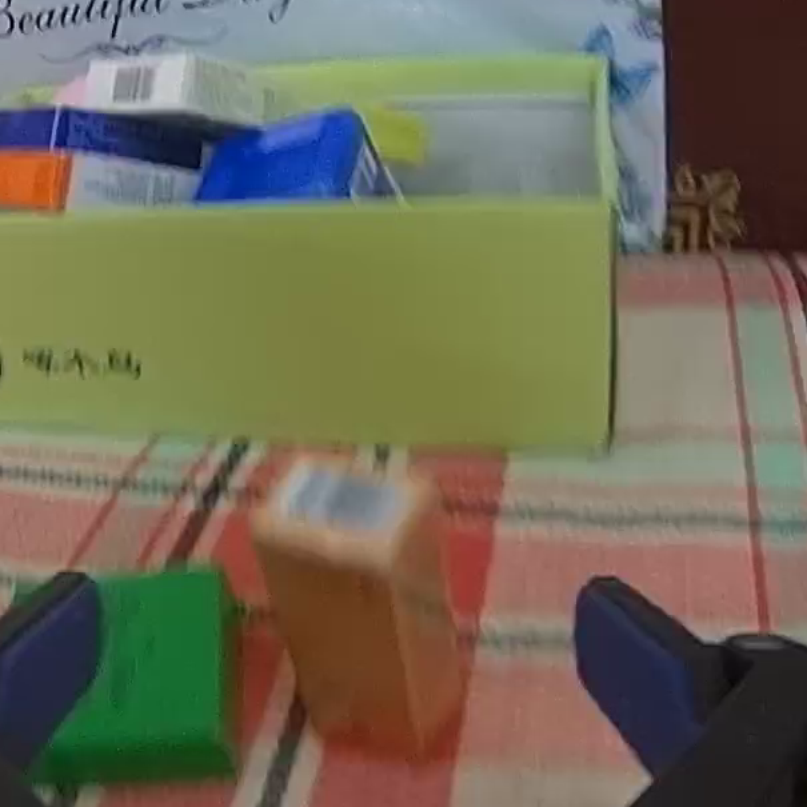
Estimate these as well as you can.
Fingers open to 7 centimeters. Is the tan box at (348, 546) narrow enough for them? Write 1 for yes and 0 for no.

1

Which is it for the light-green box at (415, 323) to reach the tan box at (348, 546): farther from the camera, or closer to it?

closer

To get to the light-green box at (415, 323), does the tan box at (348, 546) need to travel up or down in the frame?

up

